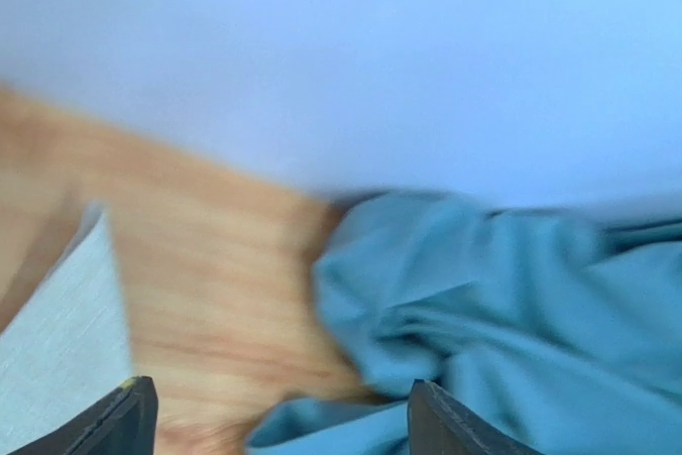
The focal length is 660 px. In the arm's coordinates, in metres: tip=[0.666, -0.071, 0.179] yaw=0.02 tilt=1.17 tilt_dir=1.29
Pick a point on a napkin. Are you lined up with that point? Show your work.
Napkin: pixel (39, 368)
Going straight down, the gripper lands at: (70, 417)
Offset right in the image ≈ -0.016 m
Offset up in the image ≈ 0.018 m
Image right, in the arm's axes = (cos(yaw), sin(yaw)) = (cos(0.02), sin(0.02)) = (1.000, 0.020)
Image up, in the arm's axes = (-sin(yaw), cos(yaw)) = (-0.020, 1.000)
Move = offset right × image right + offset up × image up = -0.016 × (1.000, 0.020) + 0.018 × (-0.020, 1.000) = (-0.016, 0.018) m
Goal = tip + move = (0.666, -0.071) + (-0.016, 0.018) = (0.650, -0.053) m
Length of the move = √((-0.016)² + 0.018²) = 0.024 m
Lined up (within 0.02 m)? 0.024 ≥ 0.02, so no
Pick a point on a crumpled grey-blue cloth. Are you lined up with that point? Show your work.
Crumpled grey-blue cloth: pixel (615, 338)
Going straight down, the gripper lands at: (70, 417)
Offset right in the image ≈ 0.252 m
Offset up in the image ≈ 0.046 m
Image right, in the arm's axes = (cos(yaw), sin(yaw)) = (cos(0.02), sin(0.02)) = (1.000, 0.020)
Image up, in the arm's axes = (-sin(yaw), cos(yaw)) = (-0.020, 1.000)
Move = offset right × image right + offset up × image up = 0.252 × (1.000, 0.020) + 0.046 × (-0.020, 1.000) = (0.251, 0.051) m
Goal = tip + move = (0.666, -0.071) + (0.251, 0.051) = (0.917, -0.020) m
Length of the move = √(0.251² + 0.051²) = 0.256 m
Lined up (within 0.02 m)? 0.256 ≥ 0.02, so no
